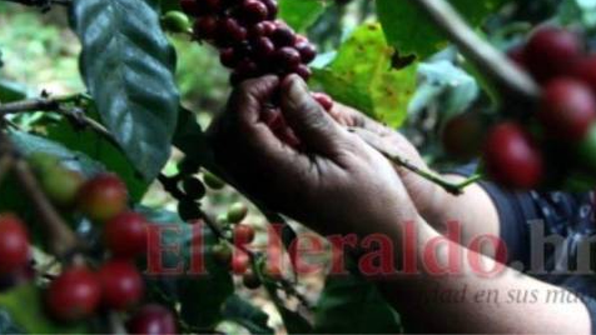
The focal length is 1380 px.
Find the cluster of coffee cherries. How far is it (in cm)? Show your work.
Location: (562, 116)
Edge pixels: (529, 188), (592, 54)
Apparent size = √((592 − 529)² + (188 − 54)²) = 148 px
True size ≈ 3.3 cm
Depth = focal length × true size / apparent size = 1380 × 3.3 / 148 = 30.8 cm
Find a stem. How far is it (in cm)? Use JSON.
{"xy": [462, 31], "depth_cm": 30.2}
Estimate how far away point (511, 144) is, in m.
0.30
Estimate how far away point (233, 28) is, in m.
0.57
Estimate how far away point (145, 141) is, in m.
0.47
